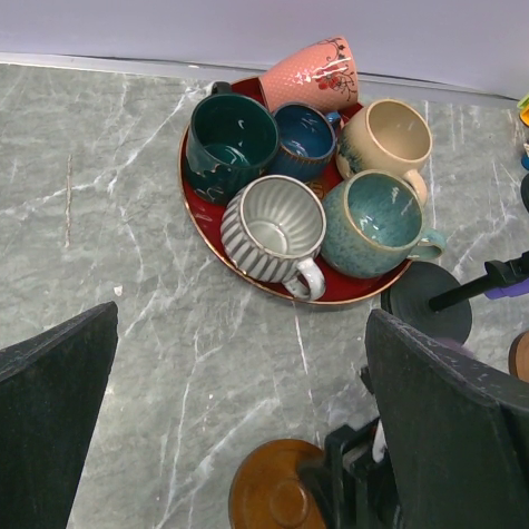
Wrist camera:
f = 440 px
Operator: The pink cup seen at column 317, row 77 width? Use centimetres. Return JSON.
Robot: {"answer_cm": 6.9}
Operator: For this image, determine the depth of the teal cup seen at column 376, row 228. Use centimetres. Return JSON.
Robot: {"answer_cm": 49.5}
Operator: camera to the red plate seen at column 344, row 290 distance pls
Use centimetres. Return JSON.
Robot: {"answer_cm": 47.7}
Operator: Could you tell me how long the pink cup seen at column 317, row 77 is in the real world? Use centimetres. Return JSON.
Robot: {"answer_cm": 10.6}
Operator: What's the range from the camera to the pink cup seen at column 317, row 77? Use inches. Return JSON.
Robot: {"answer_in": 19.1}
